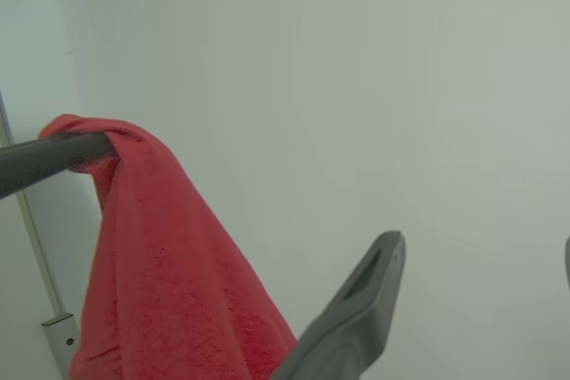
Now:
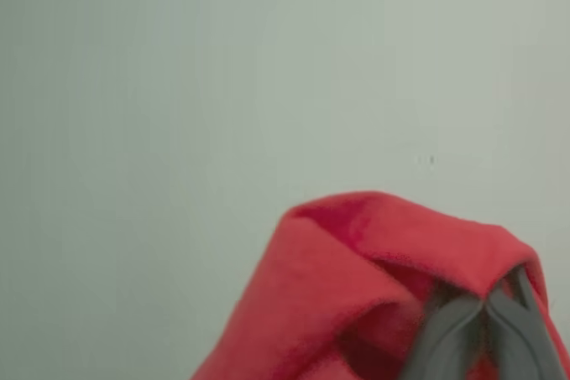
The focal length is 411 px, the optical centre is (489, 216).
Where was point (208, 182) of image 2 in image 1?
[433, 164]
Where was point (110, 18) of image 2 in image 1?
[346, 19]
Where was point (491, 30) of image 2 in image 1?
out of view
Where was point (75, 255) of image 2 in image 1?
[325, 235]
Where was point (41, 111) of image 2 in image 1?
[295, 111]
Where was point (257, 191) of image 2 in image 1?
[476, 169]
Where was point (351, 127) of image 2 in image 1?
[567, 95]
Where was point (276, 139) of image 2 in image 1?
[494, 116]
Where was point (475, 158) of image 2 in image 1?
out of view
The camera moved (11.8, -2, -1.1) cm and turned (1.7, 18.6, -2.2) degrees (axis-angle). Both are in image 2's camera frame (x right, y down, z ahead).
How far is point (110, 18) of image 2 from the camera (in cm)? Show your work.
Match in image 1: (346, 19)
Lens distortion: too large to triangulate
Estimated depth ≈ 50.9 cm
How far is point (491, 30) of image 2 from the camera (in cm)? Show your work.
Match in image 1: out of view, so can't triangulate
Estimated depth ≈ 55.0 cm
